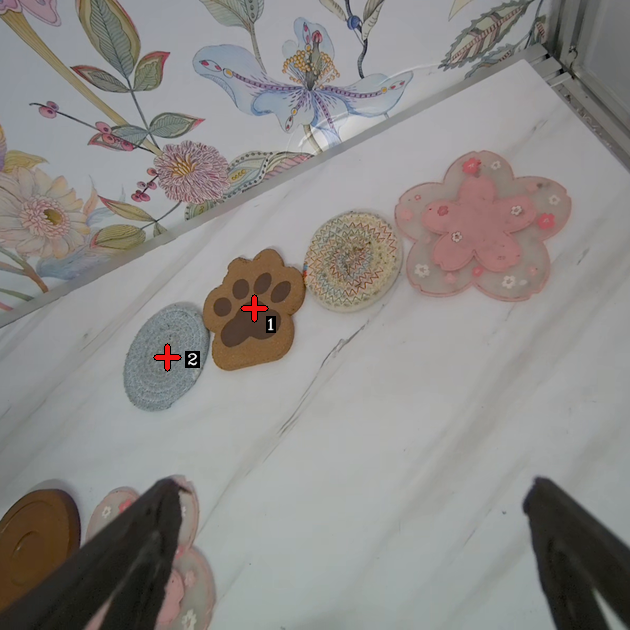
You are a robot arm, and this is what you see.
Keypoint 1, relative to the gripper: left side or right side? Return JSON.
{"value": "left"}
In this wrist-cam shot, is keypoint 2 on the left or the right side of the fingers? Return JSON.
{"value": "left"}
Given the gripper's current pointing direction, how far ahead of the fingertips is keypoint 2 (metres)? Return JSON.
{"value_m": 0.254}
